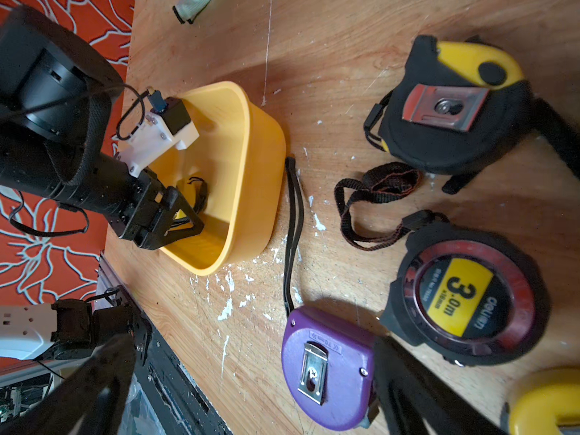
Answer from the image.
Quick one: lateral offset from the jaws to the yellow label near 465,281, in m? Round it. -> Something like 0.10 metres to the right.
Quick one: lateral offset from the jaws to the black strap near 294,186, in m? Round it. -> Something like 0.03 metres to the right.
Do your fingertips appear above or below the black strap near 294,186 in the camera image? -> The fingertips appear below the black strap near 294,186 in the camera image.
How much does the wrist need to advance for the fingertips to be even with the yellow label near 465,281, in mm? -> Looks like 27 millimetres.
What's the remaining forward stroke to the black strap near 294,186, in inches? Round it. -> 6 inches along the approach axis.
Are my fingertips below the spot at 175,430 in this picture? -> No.
